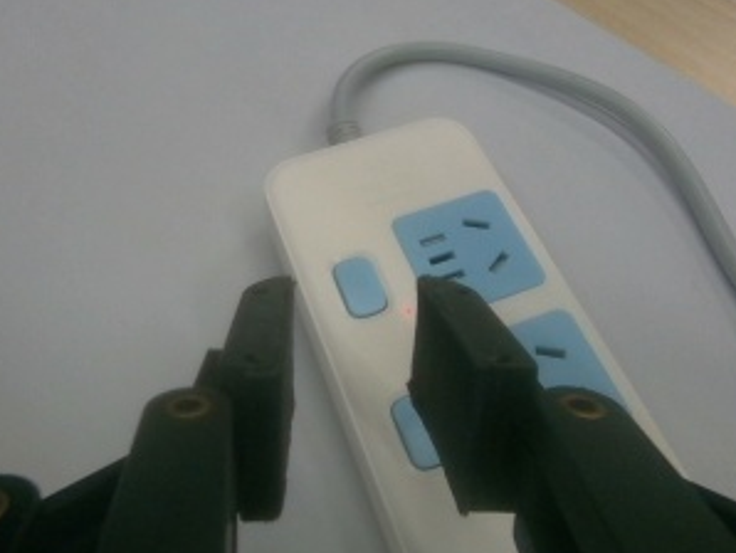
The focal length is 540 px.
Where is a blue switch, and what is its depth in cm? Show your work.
Pixel: (359, 285)
Edges: (347, 259), (374, 314)
Apparent span = √((374 - 347)² + (314 - 259)²) = 61 px
Real span ≈ 1.8 cm
Distance = focal length · real span / apparent span = 540 · 1.8 / 61 = 15.9 cm
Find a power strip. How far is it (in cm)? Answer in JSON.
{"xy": [477, 235], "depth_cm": 15.6}
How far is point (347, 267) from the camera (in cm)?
15.3
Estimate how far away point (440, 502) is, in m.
0.12
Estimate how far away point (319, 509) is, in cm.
15.2
